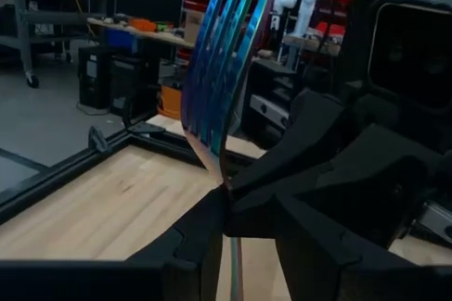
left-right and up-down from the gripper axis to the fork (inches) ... 0.5 left, 2.0 up
